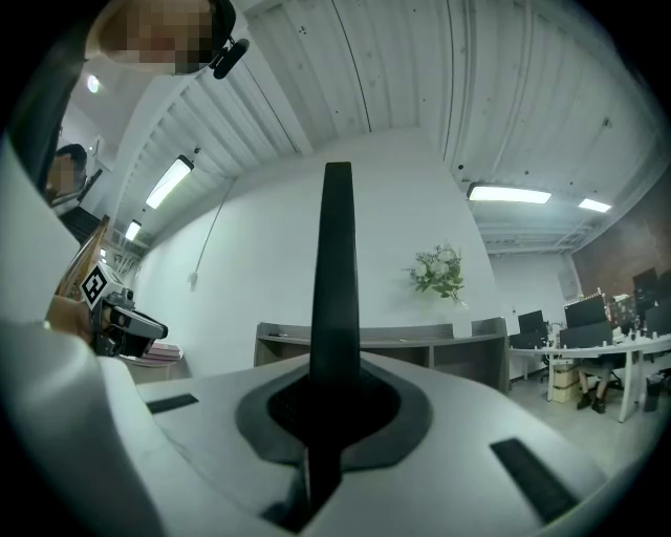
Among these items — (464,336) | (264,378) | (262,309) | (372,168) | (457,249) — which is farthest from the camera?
(372,168)

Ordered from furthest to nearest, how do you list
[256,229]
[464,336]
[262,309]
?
[256,229]
[262,309]
[464,336]

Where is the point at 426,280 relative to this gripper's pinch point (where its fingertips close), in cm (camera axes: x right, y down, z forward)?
(28.3, -2.0, 34.9)

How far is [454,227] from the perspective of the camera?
2.077 feet

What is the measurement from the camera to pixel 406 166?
34.44 inches

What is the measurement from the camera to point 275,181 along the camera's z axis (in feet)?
4.11

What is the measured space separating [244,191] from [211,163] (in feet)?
2.29

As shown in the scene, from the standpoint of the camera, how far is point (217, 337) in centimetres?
79.3

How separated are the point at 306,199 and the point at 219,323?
0.98 metres

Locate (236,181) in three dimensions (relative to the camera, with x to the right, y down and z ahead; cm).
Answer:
(-121.4, -105.7, 156.9)

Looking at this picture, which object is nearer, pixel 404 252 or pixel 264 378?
pixel 264 378

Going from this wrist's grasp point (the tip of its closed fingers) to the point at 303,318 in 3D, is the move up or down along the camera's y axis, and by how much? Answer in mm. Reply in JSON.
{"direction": "down", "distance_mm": 164}

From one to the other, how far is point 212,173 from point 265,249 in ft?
5.36

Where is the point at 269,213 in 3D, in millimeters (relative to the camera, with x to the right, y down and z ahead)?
(-494, -413, 1070)

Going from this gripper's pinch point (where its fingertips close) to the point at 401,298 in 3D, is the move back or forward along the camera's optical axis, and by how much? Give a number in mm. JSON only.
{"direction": "forward", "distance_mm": 487}

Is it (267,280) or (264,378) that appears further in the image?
(267,280)

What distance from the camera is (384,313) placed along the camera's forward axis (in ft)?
1.94

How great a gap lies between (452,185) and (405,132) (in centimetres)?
78.7

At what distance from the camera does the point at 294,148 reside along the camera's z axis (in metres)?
1.38

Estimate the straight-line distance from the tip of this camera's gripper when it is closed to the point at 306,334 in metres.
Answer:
0.58

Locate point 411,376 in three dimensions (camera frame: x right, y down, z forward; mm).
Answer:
(35, 50, 63)

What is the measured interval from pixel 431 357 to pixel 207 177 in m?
2.66

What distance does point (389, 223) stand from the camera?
0.74 meters

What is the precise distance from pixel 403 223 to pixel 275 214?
33.22 inches

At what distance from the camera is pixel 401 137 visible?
103.3cm

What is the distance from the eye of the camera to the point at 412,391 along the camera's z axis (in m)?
0.05
